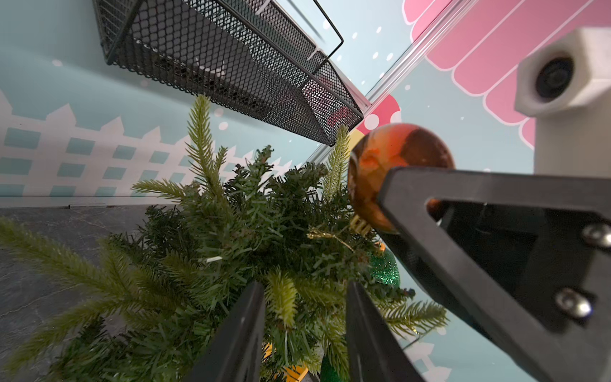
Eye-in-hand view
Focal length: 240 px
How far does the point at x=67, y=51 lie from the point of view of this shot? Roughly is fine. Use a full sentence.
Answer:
The range from the camera to the point at x=67, y=51 is 27 cm.
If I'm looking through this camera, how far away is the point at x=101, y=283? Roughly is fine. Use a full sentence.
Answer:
From where the picture was taken, the point at x=101, y=283 is about 20 cm away.
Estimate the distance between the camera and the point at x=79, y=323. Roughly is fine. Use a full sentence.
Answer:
The camera sees the point at x=79, y=323 at a depth of 18 cm.
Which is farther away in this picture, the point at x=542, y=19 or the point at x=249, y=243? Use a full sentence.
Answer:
Of the point at x=542, y=19 and the point at x=249, y=243, the more remote from the camera is the point at x=542, y=19.
